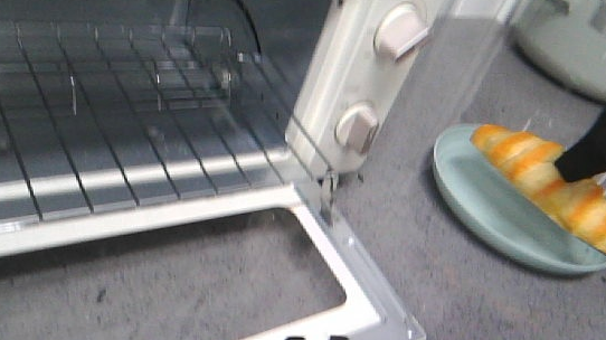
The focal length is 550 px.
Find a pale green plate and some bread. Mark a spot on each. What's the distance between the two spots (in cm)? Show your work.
Pale green plate: at (476, 191), depth ≈ 52.8 cm
Bread: at (578, 206), depth ≈ 45.9 cm
Difference in the image plane ≈ 6.6 cm
Depth difference = 52.8 − 45.9 = 6.9 cm
Total distance = √(difference in the image plane² + depth difference²) = √(6.6² + 6.9²) = 9.5 cm
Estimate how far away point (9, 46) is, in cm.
42.0
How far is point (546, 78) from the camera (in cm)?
80.4
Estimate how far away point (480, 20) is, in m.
0.909
